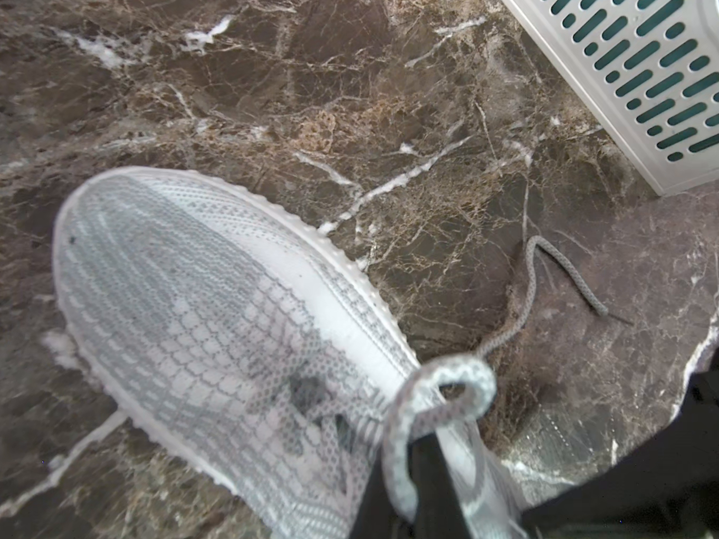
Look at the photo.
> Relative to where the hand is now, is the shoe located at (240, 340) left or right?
Left
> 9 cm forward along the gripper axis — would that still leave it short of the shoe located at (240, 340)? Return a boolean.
False
